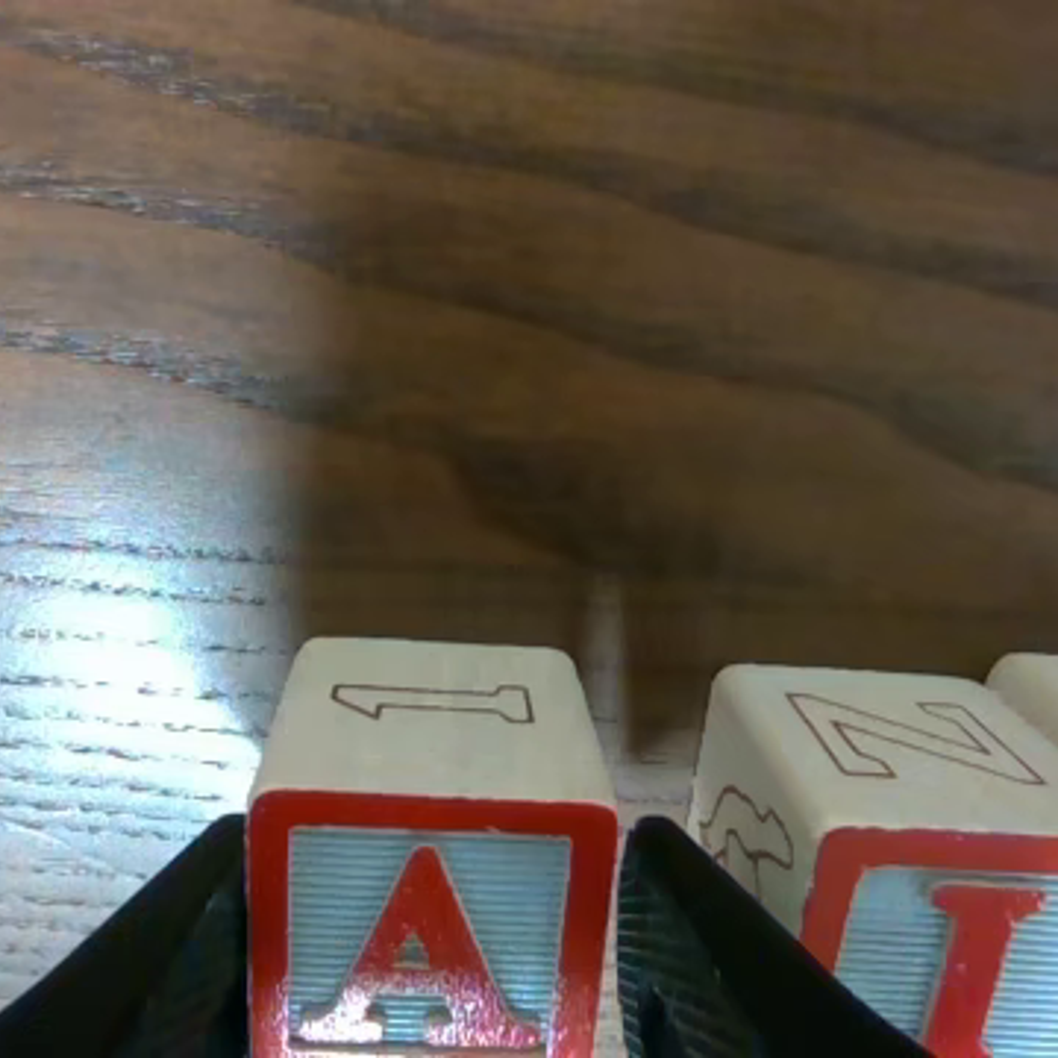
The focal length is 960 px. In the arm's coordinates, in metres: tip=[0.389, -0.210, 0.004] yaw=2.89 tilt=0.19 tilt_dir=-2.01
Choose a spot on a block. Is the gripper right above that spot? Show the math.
Block: pixel (433, 812)
Spot straight below the gripper: (424, 867)
Error right in the image ≈ 0.000 m
Error up in the image ≈ 0.019 m
Image right, in the arm's axes = (cos(yaw), sin(yaw)) = (cos(2.89), sin(2.89)) = (-0.969, 0.249)
Image up, in the arm's axes = (-sin(yaw), cos(yaw)) = (-0.249, -0.969)
Move = error right · image right + error up · image up = 0.000 · (-0.969, 0.249) + 0.019 · (-0.249, -0.969) = (-0.005, -0.018) m
New position = tip + move = (0.389, -0.210) + (-0.005, -0.018) = (0.384, -0.228) m
Distance to move = √((-0.005)² + (-0.018)²) = 0.019 m
Lined up (within 0.02 m)? 0.019 < 0.02, so yes
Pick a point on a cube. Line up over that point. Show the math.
Cube: pixel (915, 833)
Spot straight below the gripper: (424, 867)
Error right in the image ≈ 0.038 m
Error up in the image ≈ 0.016 m
Image right, in the arm's axes = (cos(yaw), sin(yaw)) = (cos(2.89), sin(2.89)) = (-0.969, 0.249)
Image up, in the arm's axes = (-sin(yaw), cos(yaw)) = (-0.249, -0.969)
Move = error right · image right + error up · image up = 0.038 · (-0.969, 0.249) + 0.016 · (-0.249, -0.969) = (-0.041, -0.006) m
New position = tip + move = (0.389, -0.210) + (-0.041, -0.006) = (0.348, -0.216) m
Distance to move = √((-0.041)² + (-0.006)²) = 0.041 m
Lined up to begin with (within 0.02 m)? 0.041 ≥ 0.02, so no
